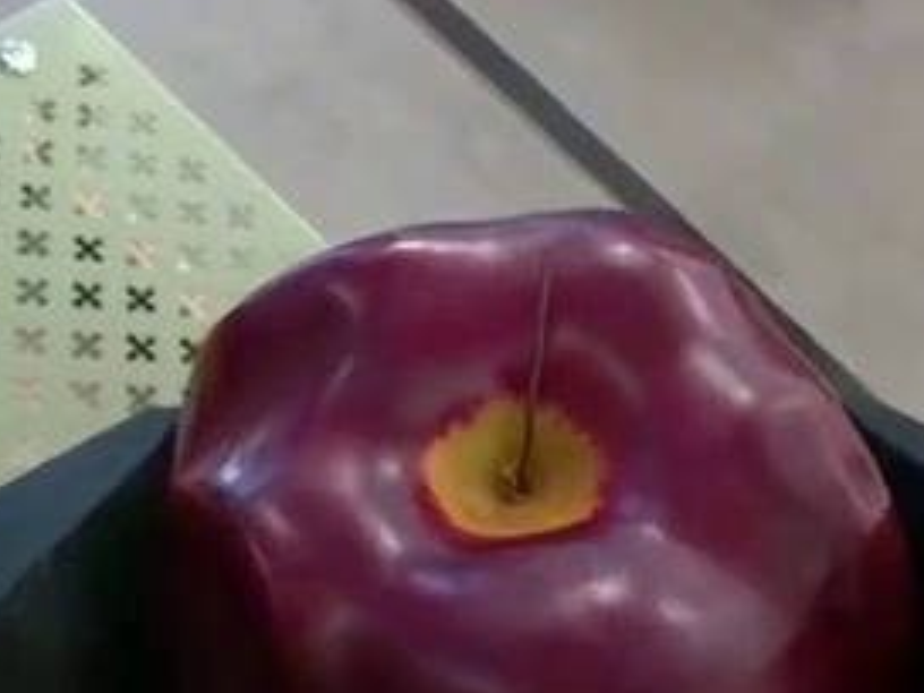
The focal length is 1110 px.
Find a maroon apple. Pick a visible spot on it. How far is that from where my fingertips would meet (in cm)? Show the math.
Where the fingertips would meet: at (538, 461), depth: about 10.9 cm
Maroon apple: at (521, 558), depth: about 7.7 cm
Forward = object depth - fingertip depth = 7.7 - 10.9 = -3.2 cm
Right of the fingertips: about -0.4 cm
Down from the fingertips: about 0.2 cm
Total distance = sqrt(forward^2 + right^2 + down^2) = sqrt((-3.2)^2 + (-0.4)^2 + 0.2^2) = 3.2 cm
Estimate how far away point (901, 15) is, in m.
2.374
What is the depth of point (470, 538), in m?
0.080
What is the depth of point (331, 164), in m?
1.555
